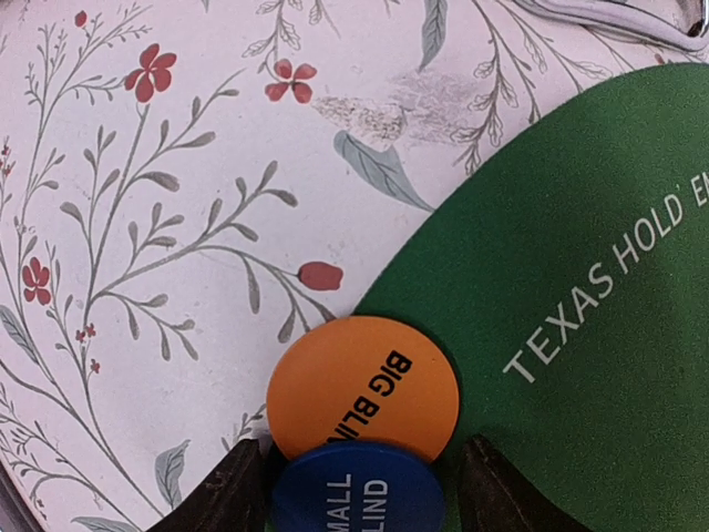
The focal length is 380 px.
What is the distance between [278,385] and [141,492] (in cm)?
6.7

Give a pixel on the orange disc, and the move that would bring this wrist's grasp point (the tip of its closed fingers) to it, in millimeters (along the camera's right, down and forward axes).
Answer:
(365, 382), offset (1, -23, -4)

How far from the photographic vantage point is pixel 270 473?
0.253 ft

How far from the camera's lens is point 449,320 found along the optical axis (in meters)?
0.094

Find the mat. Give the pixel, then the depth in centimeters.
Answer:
(576, 278), 9.4 centimeters

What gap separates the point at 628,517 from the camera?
0.308ft

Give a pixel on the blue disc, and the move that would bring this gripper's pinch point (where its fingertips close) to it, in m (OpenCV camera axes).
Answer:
(355, 493), offset (-0.002, 0.006, -0.010)

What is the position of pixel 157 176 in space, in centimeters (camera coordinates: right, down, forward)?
(-5.6, -2.4, 9.4)

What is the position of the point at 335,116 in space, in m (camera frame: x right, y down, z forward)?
(-0.006, -0.039, 0.095)

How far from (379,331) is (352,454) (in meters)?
0.031

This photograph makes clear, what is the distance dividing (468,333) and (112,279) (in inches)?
3.95

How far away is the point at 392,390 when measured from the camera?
0.089 m

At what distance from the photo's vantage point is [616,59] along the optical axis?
9.6cm

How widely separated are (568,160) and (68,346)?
16.2cm

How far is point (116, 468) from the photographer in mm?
93

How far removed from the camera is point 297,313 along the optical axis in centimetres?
9.4

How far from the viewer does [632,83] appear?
9.5cm

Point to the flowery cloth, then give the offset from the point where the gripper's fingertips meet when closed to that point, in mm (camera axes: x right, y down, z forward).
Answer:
(167, 223), offset (-53, -63, 1)
